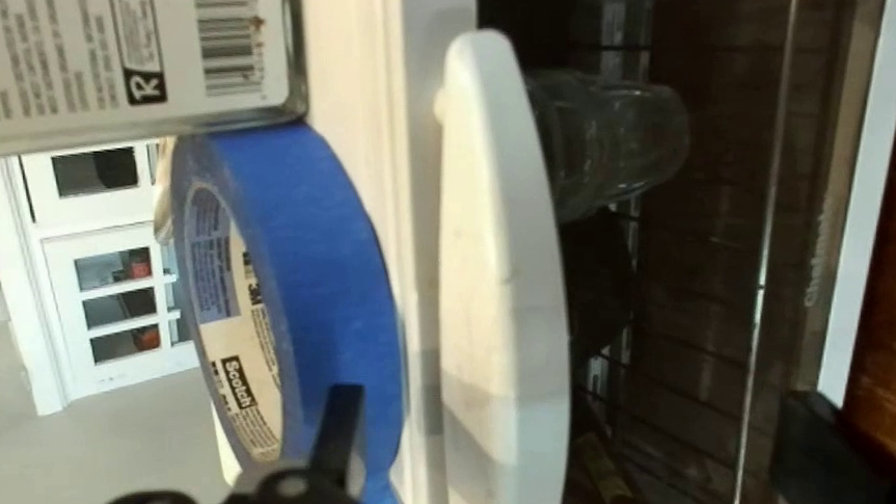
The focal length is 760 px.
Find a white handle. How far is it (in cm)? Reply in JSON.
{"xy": [507, 307], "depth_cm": 14.5}
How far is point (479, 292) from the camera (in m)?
0.15
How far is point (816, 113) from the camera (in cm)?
25.0
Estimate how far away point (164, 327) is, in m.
2.06
